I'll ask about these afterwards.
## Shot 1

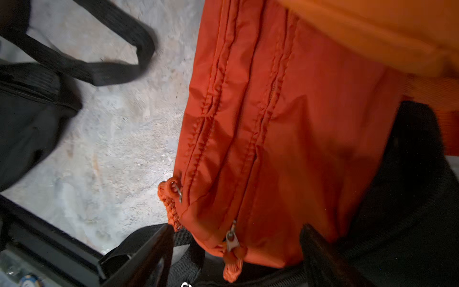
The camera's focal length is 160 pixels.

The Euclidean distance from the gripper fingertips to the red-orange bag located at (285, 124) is 0.089 metres.
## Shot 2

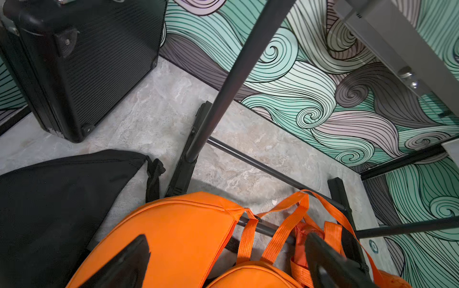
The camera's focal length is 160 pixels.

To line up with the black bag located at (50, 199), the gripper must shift left.
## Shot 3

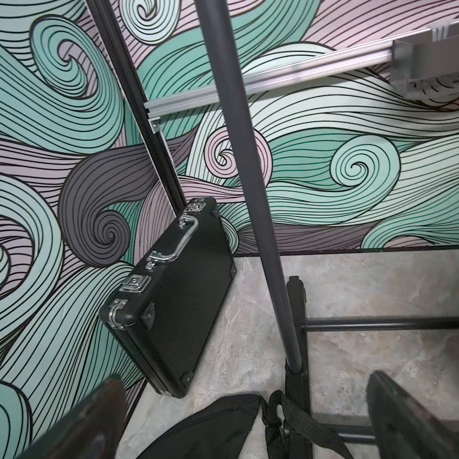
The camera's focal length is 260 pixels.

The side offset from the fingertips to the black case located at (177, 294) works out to 0.108 metres left.
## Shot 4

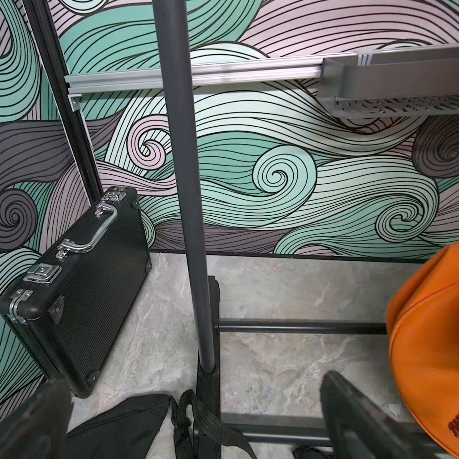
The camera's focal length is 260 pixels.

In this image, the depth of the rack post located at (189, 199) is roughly 0.236 metres.
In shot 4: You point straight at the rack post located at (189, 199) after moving 0.004 metres left and 0.008 metres up.
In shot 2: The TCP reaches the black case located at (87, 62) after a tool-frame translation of 0.186 metres left, 0.086 metres up and 0.177 metres forward.
